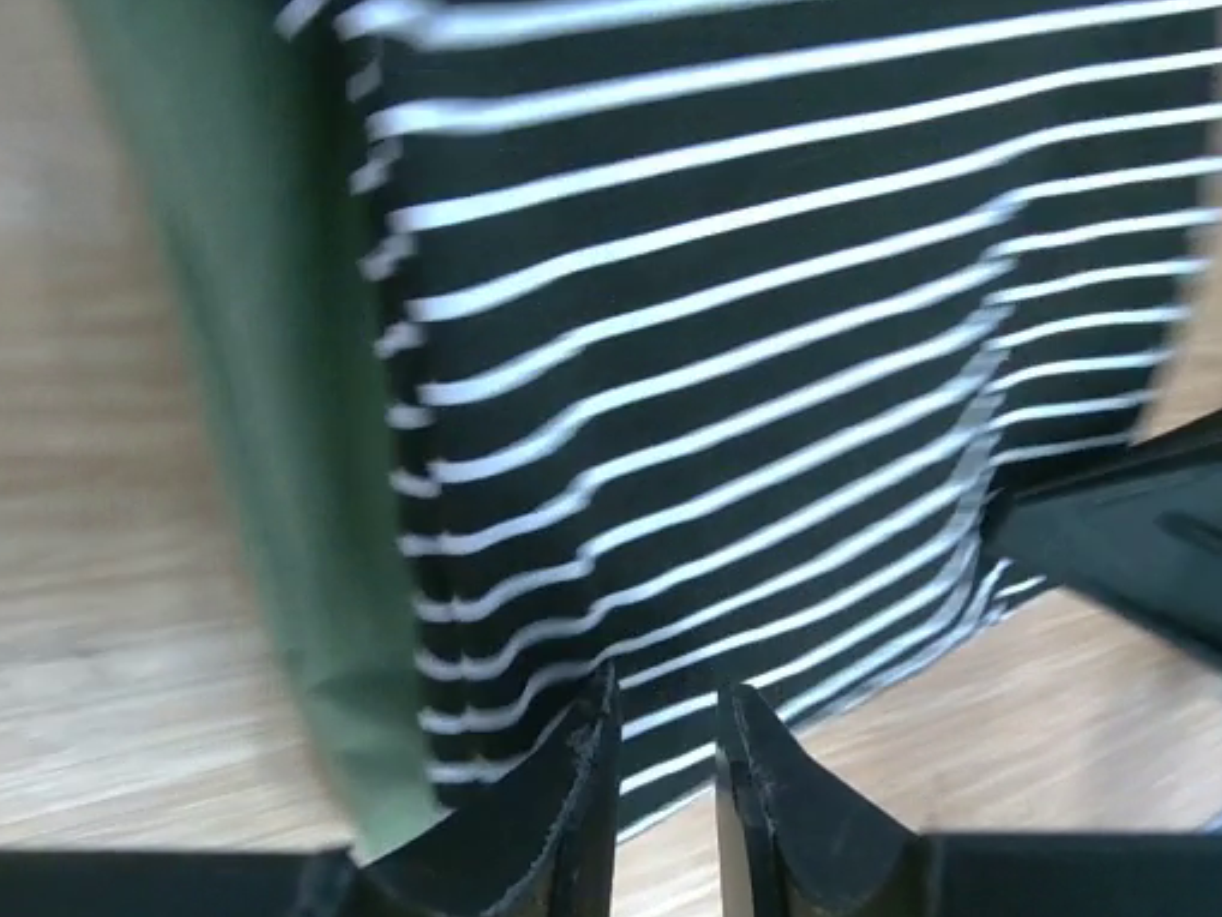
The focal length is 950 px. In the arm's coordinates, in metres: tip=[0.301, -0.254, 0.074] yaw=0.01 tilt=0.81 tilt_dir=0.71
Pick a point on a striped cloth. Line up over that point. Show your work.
Striped cloth: at (757, 282)
Where the gripper would land: (599, 646)
Gap right in the image ~ 0.028 m
Gap up in the image ~ 0.060 m
Image right, in the arm's axes = (cos(yaw), sin(yaw)) = (cos(0.01), sin(0.01)) = (1.000, 0.010)
Image up, in the arm's axes = (-sin(yaw), cos(yaw)) = (-0.010, 1.000)
Move = gap right * image right + gap up * image up = 0.028 * (1.000, 0.010) + 0.060 * (-0.010, 1.000) = (0.027, 0.060) m
New position = tip + move = (0.301, -0.254) + (0.027, 0.060) = (0.328, -0.194) m
Length of the move = sqrt(0.027**2 + 0.060**2) = 0.066 m
Already lined up (within 0.02 m)? 0.066 >= 0.02, so no
